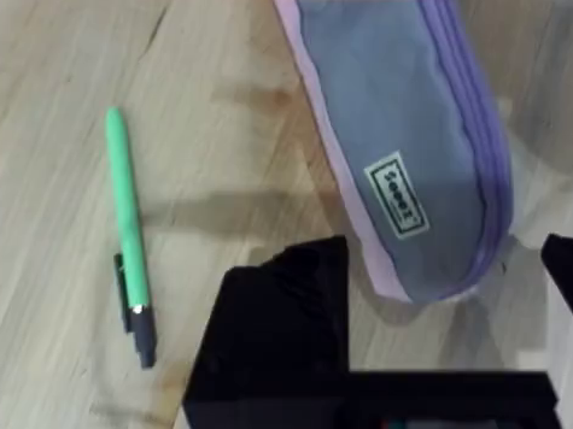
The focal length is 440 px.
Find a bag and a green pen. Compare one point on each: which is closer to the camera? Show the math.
Bag: at (413, 176), depth ≈ 20.1 cm
Green pen: at (127, 230), depth ≈ 24.4 cm
Depths: 20.1 < 24.4
Closer: bag
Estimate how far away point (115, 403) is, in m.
0.241
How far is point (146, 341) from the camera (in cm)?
23.8
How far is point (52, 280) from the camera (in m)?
0.243
